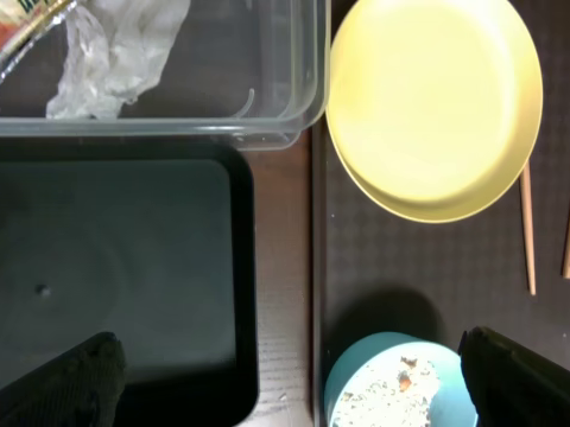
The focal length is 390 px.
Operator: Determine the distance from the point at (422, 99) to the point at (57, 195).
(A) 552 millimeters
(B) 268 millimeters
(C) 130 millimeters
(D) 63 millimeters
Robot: (B)
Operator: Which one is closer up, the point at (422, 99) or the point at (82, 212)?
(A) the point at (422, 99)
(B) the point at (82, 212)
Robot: (B)
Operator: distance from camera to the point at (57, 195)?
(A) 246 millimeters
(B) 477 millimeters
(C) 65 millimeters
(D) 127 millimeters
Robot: (A)
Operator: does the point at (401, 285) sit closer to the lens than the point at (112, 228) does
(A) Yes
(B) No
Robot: (B)
